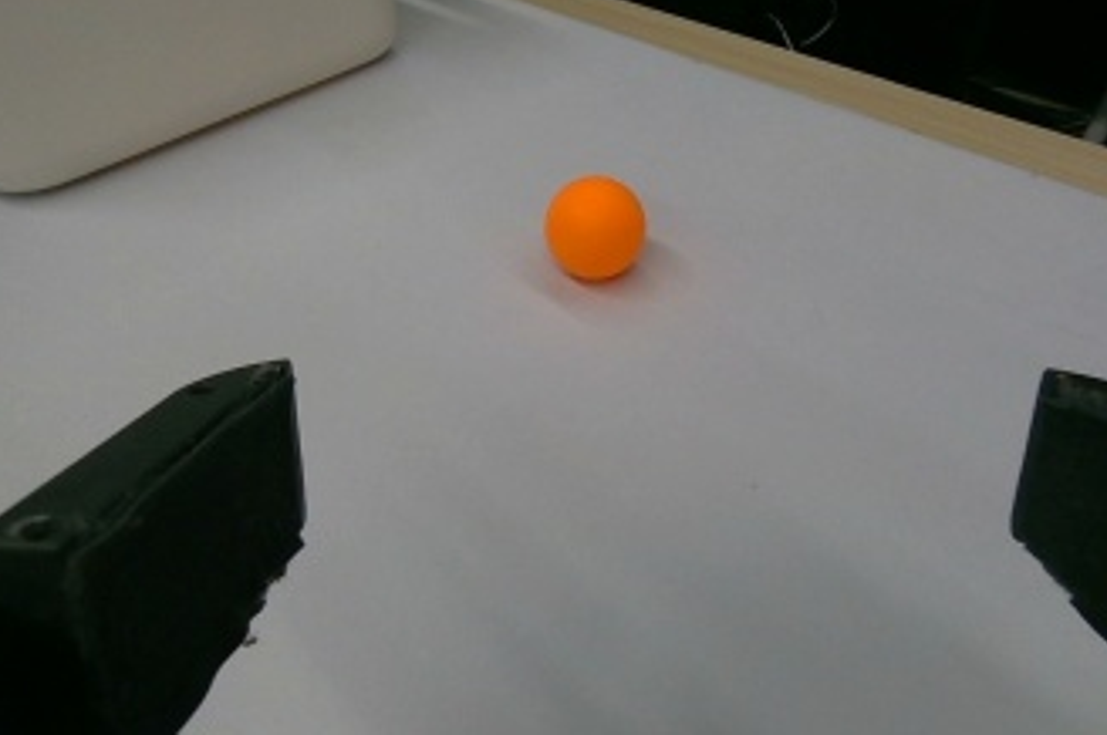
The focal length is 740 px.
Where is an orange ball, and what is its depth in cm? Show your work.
Position in the image: (595, 220)
Opposite edges: (545, 227), (646, 227)
Span in pixels = 646 − 545 = 101 px
Real span ≈ 3.9 cm
Depth = focal length × real span ÷ span in pixels = 740 × 3.9 ÷ 101 = 28.6 cm
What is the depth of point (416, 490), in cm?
22.7
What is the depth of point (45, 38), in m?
0.313
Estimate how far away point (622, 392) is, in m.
0.254
